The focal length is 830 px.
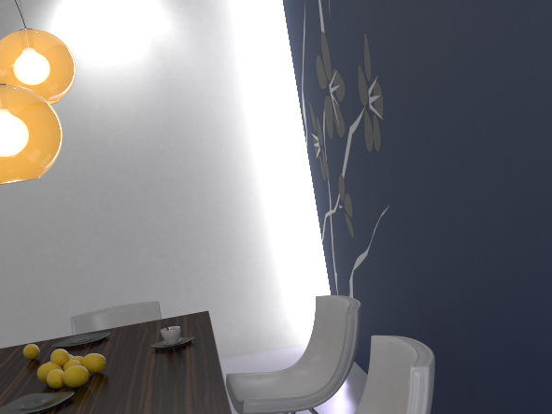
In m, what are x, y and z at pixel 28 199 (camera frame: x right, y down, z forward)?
(-1.92, -0.06, 6.40)

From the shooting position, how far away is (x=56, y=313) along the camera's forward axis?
6.45 m

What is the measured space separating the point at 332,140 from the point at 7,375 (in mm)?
2643

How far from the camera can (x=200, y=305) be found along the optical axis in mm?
6579

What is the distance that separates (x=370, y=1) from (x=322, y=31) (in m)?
1.20

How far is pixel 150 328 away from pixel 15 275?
113 inches

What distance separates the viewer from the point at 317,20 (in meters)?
5.09

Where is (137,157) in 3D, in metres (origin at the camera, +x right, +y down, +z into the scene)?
(-1.09, -0.39, 6.49)

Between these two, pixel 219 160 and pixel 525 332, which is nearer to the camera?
pixel 525 332

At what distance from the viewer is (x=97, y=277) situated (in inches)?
255

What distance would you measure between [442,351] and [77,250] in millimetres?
3647

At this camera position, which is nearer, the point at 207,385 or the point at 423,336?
the point at 207,385

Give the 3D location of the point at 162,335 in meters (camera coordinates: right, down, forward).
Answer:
(-0.47, 0.52, 3.39)

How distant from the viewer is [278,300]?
6.65 m

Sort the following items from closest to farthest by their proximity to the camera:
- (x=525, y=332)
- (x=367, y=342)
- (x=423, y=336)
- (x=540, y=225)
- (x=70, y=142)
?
(x=540, y=225)
(x=525, y=332)
(x=423, y=336)
(x=367, y=342)
(x=70, y=142)

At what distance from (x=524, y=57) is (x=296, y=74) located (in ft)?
13.1

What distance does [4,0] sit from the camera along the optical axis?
20.8 feet

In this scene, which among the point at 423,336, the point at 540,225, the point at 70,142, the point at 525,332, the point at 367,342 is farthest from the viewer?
the point at 70,142

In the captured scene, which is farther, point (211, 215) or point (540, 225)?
point (211, 215)

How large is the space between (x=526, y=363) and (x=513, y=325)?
0.13 meters

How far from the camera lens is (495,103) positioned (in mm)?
2561

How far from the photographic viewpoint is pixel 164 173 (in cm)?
652

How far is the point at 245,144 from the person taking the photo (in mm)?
6582
